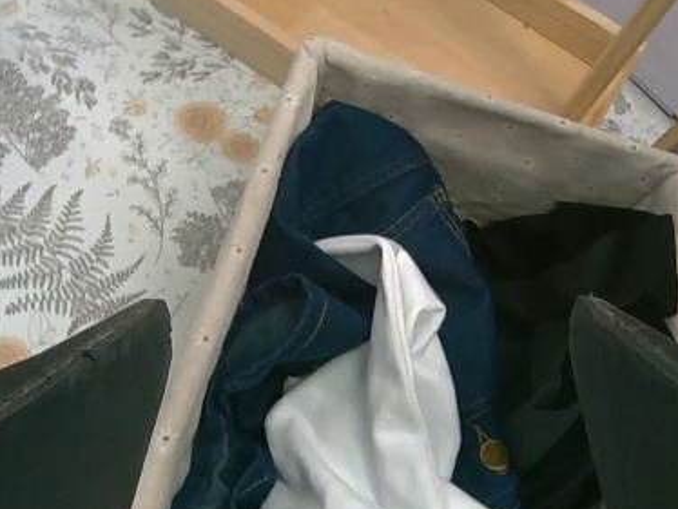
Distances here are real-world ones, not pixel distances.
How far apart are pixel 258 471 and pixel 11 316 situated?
0.232 meters

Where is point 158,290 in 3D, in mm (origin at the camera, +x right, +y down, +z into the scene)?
(-131, 26, 527)

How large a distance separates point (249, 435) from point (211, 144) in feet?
0.843

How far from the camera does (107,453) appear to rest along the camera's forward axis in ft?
0.389

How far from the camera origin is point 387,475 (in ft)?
1.260

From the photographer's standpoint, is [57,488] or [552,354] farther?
[552,354]

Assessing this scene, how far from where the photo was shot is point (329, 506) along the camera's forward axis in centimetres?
37.9

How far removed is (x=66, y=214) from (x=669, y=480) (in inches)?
20.10

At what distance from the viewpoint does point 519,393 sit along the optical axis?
41.4 cm

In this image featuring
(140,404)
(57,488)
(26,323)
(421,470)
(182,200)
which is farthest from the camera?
(182,200)

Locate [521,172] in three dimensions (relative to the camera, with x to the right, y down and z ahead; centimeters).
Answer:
(12.2, -5.5, 46.8)

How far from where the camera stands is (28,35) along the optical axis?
1.960 feet

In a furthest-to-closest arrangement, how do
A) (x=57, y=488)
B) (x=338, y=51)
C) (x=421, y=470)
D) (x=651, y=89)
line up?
(x=651, y=89), (x=338, y=51), (x=421, y=470), (x=57, y=488)

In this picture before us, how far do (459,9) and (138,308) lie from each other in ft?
2.027

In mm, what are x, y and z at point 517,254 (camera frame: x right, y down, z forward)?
(129, 0, 508)

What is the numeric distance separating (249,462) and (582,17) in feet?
1.656

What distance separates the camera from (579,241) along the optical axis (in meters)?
0.453

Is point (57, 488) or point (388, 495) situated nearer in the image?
point (57, 488)

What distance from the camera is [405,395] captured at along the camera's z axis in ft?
1.257

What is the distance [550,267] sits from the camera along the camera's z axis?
456 mm

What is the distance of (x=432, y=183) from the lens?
1.466ft

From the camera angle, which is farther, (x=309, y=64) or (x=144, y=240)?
(x=144, y=240)

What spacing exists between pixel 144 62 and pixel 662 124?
19.59 inches
